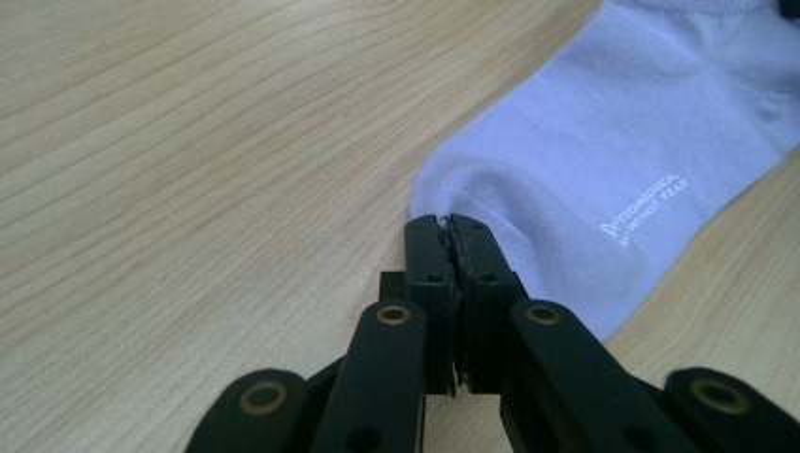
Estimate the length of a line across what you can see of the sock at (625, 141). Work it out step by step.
Physical size ≈ 8.5 cm
Endpoints: (546, 64), (707, 221)
Size in pixels = √((707 - 546)² + (221 - 64)²) = 225 px
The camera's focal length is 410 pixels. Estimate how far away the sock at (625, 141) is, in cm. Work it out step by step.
Distance from the camera = focal length × physical size / size in pixels = 410 × 8.5 / 225 = 15.5 cm
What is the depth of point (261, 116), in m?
0.150
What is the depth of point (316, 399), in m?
0.062
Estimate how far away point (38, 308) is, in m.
0.117
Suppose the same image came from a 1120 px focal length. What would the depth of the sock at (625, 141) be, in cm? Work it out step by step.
Distance from the camera = focal length × physical size / size in pixels = 1120 × 8.5 / 225 = 42.3 cm
